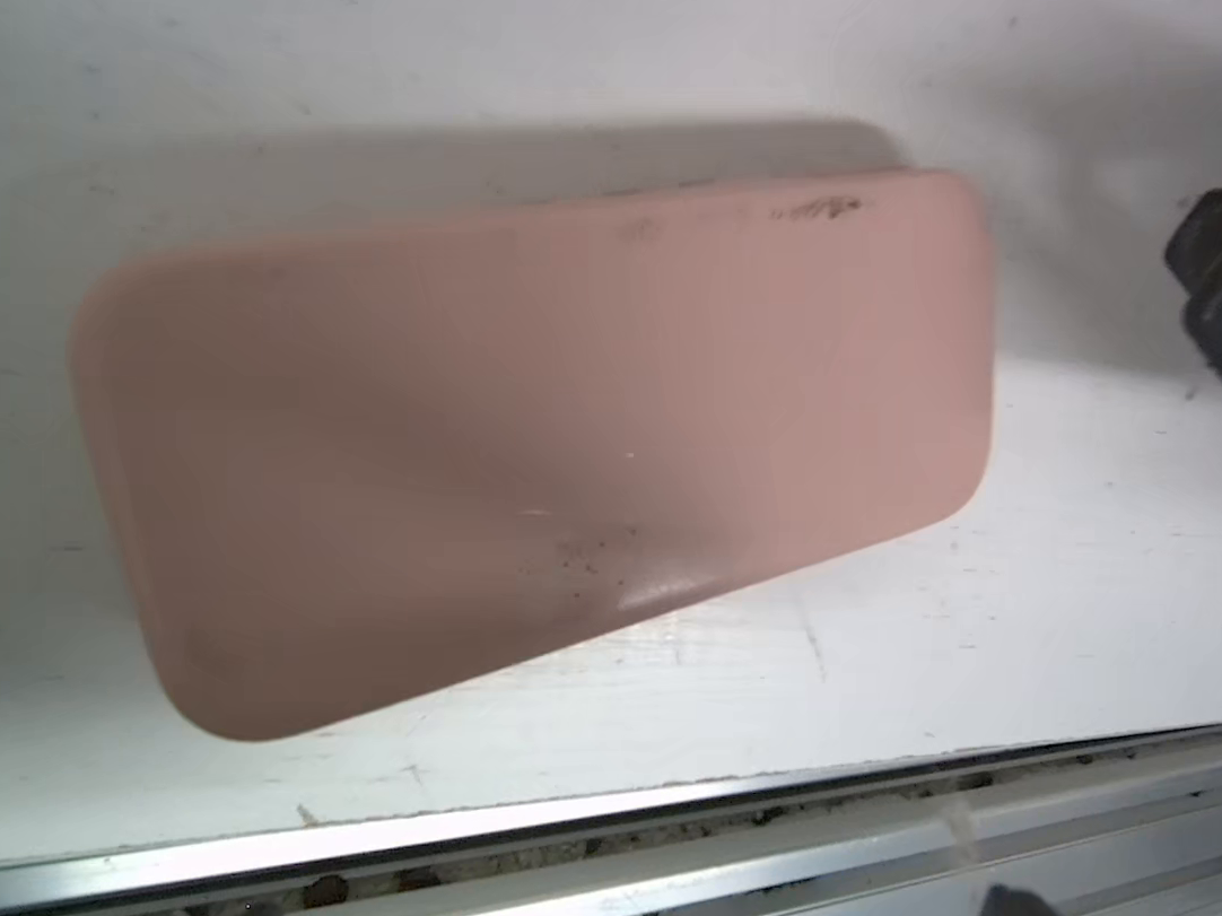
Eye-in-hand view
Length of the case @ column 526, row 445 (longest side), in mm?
around 166 mm
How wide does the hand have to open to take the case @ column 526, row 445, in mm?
Close to 72 mm.
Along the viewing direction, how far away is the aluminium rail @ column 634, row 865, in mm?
It's roughly 191 mm from the lens.
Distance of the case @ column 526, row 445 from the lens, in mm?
I'd estimate 130 mm.
